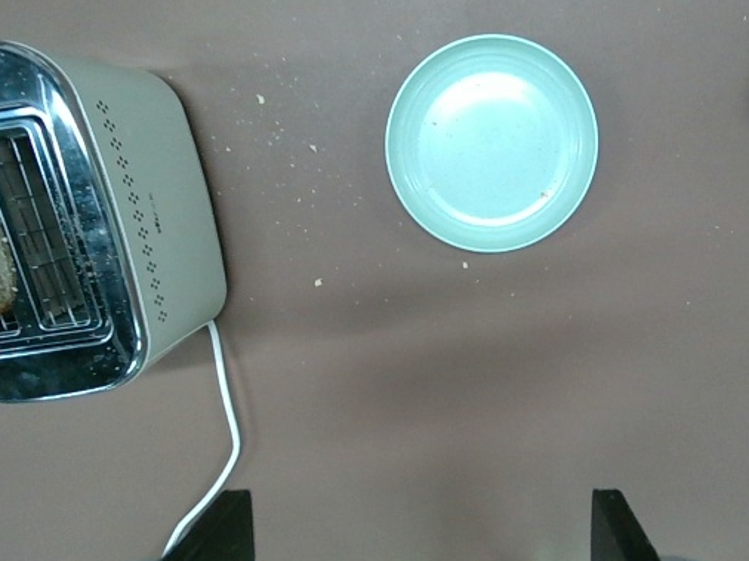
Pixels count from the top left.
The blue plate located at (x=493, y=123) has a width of 20 cm.
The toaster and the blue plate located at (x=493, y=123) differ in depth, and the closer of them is the toaster.
